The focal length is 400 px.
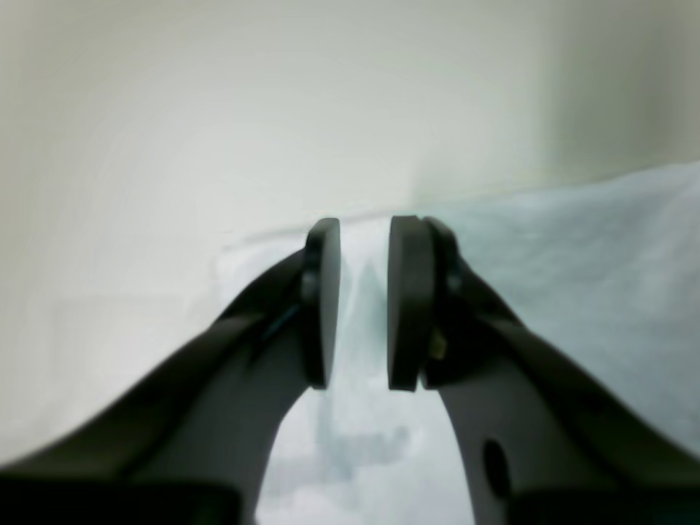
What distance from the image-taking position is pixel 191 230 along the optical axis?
203 mm

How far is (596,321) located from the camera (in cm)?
20.0

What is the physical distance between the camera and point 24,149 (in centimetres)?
20.3

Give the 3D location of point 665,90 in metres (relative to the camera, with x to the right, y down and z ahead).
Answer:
(0.172, -0.094, 0.202)

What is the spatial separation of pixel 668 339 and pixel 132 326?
279 millimetres

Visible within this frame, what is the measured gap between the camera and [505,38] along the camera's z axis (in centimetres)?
20.3

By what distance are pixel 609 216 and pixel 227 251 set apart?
0.200 metres

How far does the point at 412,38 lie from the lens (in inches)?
7.97

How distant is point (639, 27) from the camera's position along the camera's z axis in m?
0.202

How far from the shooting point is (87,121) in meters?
0.203

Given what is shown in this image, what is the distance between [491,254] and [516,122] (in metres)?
0.071

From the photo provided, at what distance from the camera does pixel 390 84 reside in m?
0.203

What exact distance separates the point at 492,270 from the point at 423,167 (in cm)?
6.4

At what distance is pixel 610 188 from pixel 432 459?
6.76 inches

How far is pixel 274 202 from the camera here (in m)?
0.203

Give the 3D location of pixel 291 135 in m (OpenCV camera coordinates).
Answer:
(-0.029, -0.064, 0.203)

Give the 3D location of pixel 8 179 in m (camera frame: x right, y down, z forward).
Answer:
(-0.164, -0.040, 0.203)

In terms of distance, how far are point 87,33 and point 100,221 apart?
9.2 centimetres
